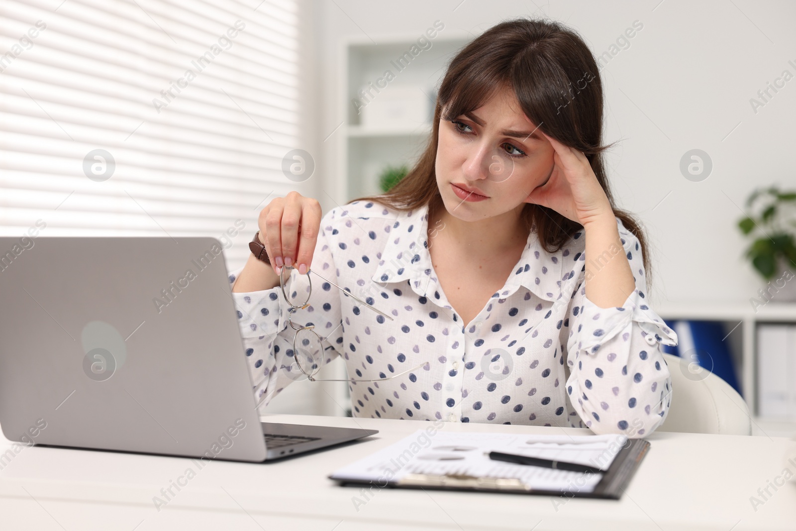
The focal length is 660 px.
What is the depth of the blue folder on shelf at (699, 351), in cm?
224.6
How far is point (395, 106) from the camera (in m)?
2.676
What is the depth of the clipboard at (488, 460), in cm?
57.0
